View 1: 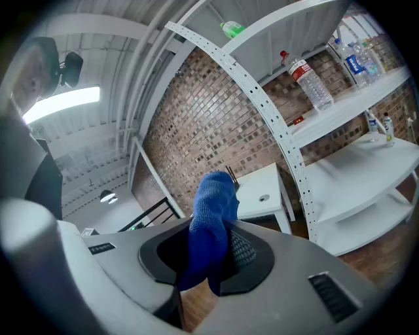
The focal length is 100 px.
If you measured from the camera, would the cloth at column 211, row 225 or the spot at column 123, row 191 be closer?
The cloth at column 211, row 225.
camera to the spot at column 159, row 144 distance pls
1.83 m.
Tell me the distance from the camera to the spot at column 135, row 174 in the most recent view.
3.62 m.
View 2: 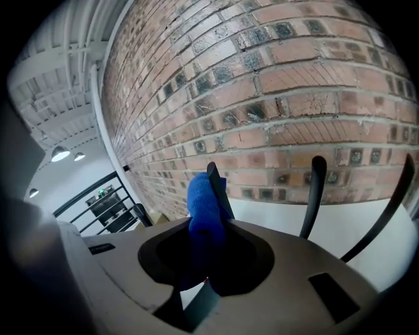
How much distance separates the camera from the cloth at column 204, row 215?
0.09 m.
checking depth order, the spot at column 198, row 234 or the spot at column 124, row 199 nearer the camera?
The spot at column 198, row 234.
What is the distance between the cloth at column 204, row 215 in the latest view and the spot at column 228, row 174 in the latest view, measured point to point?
0.27 m.
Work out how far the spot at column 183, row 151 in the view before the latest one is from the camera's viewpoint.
1.53 m.
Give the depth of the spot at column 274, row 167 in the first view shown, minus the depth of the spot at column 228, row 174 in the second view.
0.47 m.
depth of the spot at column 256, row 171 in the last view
0.28 m.
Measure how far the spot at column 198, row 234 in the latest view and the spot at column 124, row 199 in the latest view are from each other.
1.77 m.
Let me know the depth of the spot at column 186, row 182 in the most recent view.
0.51 m.
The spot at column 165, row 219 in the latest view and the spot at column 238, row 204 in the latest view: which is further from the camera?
The spot at column 165, row 219 in the latest view.
